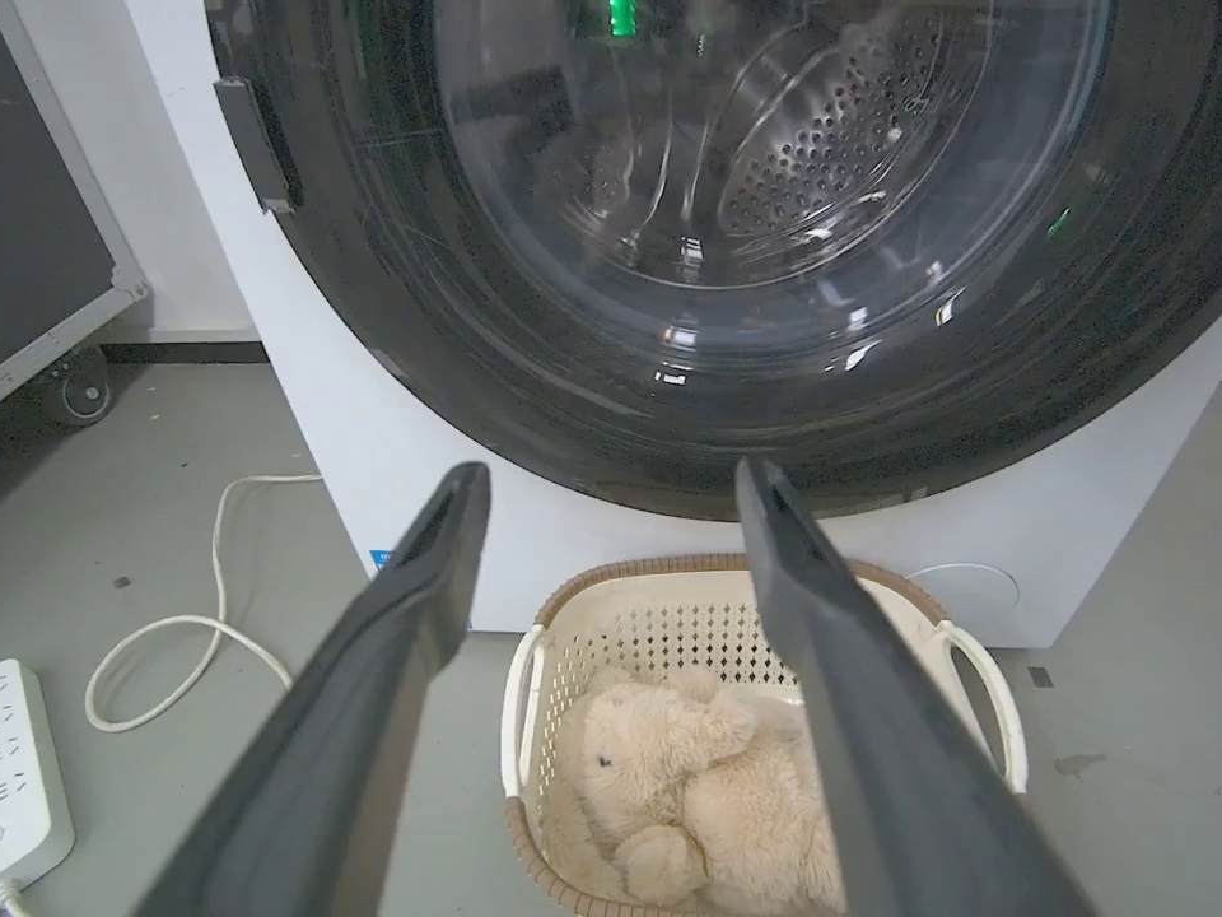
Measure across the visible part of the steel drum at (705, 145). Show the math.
Actual size ≈ 22.1 cm
Opposite edges: (546, 145), (946, 145)
Apparent size = 946 − 546 = 400 px
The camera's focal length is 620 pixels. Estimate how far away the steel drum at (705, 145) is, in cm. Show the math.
Depth = focal length × actual size / apparent size = 620 × 22.1 / 400 = 34.3 cm
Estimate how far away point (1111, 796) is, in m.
0.48
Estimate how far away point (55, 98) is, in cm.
81.0
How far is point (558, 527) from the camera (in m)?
0.48
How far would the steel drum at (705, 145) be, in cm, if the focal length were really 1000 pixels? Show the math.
Depth = focal length × actual size / apparent size = 1000 × 22.1 / 400 = 55.2 cm
